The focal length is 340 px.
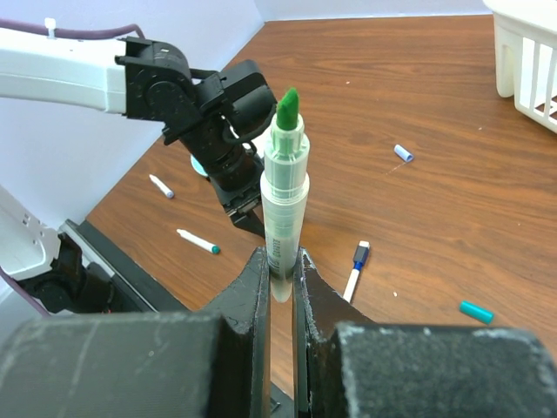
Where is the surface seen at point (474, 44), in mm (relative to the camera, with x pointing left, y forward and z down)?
(-320, 572, -287)

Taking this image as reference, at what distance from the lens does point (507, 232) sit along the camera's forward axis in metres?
0.385

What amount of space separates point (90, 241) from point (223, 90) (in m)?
0.514

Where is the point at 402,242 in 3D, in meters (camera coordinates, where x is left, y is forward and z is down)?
(-0.147, 0.429, 0.035)

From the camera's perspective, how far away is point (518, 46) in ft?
1.262

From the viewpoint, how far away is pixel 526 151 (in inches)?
16.93

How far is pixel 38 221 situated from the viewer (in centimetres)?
45.5

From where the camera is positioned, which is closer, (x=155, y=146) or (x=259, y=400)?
(x=259, y=400)

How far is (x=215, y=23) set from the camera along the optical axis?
0.865 m

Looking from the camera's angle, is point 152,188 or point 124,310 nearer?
point 124,310

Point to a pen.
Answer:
(285, 186)

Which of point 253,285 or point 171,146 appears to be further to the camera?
point 171,146

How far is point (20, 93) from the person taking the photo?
0.977 feet

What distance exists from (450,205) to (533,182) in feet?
0.314

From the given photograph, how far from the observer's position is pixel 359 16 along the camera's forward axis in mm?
768

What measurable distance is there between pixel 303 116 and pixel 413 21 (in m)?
0.302

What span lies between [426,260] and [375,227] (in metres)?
0.080

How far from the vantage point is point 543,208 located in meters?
0.384
